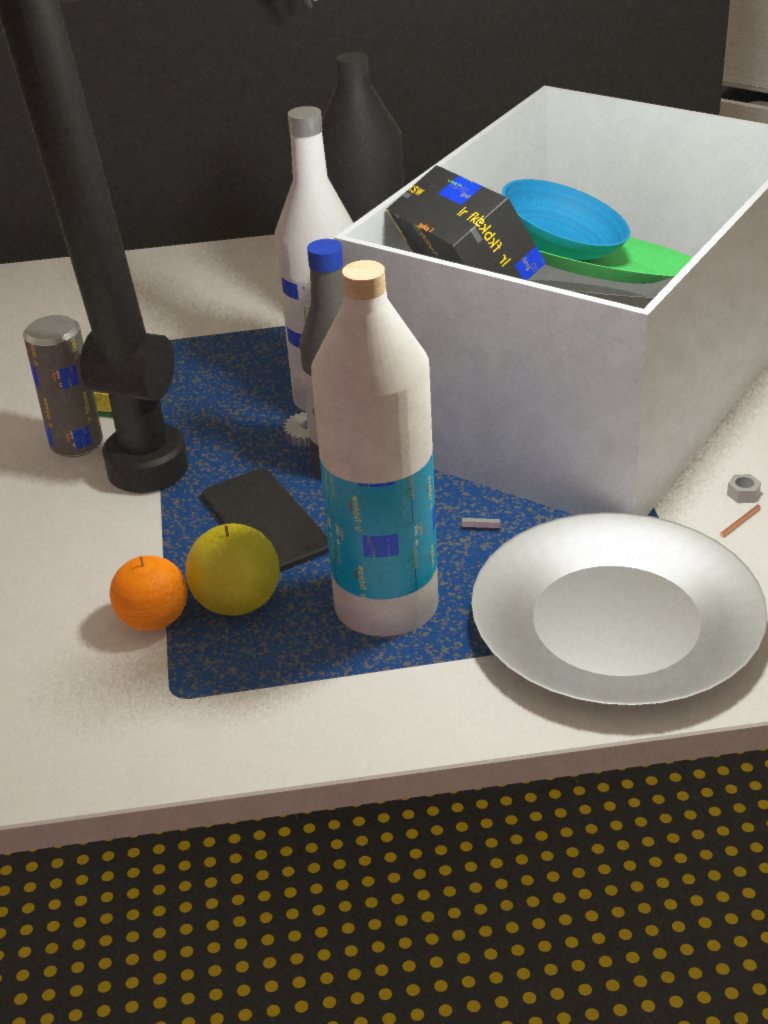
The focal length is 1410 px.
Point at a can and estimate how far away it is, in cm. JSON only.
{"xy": [62, 386], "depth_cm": 133.7}
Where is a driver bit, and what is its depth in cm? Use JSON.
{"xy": [481, 524], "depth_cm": 125.9}
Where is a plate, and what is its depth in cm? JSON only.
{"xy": [619, 608], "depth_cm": 116.4}
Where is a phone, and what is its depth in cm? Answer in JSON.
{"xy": [268, 515], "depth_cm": 128.4}
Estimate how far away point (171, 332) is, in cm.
157.7
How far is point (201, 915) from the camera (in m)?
1.76
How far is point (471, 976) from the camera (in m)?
1.67
